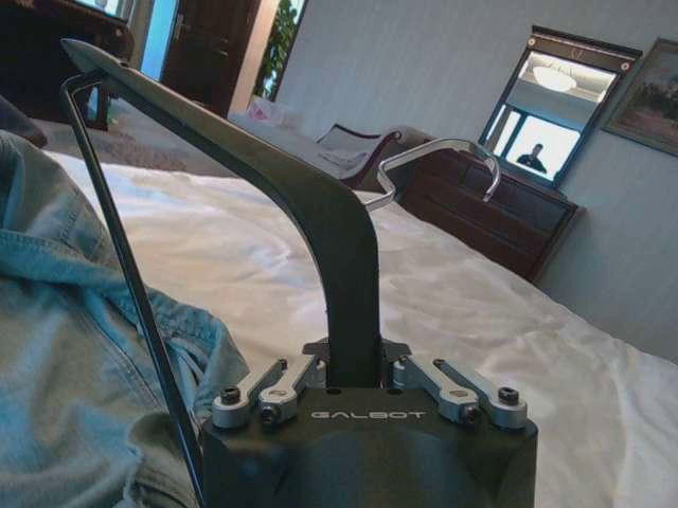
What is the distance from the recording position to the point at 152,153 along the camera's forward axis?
3.157 metres

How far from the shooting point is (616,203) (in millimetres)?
2859

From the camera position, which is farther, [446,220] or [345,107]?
[345,107]

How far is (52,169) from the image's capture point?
51.3cm

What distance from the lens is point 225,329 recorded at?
1.503ft

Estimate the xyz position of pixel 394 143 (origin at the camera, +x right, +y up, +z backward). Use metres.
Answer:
(0.445, 0.830, -3.048)

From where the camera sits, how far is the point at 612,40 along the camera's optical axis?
2802 millimetres

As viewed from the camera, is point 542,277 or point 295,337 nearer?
point 295,337

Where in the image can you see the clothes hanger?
(350,266)

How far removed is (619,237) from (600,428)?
2721mm

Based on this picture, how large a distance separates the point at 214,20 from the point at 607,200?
14.187 feet

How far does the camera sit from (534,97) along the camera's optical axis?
3.083 meters

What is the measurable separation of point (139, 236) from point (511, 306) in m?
0.944

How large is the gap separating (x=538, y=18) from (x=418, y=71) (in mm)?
978

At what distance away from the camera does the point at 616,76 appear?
277.9cm

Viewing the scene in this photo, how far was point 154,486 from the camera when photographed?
0.716ft

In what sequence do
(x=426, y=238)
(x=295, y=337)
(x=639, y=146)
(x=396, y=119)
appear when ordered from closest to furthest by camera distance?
(x=295, y=337) < (x=426, y=238) < (x=639, y=146) < (x=396, y=119)

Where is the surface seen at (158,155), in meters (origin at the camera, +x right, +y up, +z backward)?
(-1.357, 0.782, -3.189)
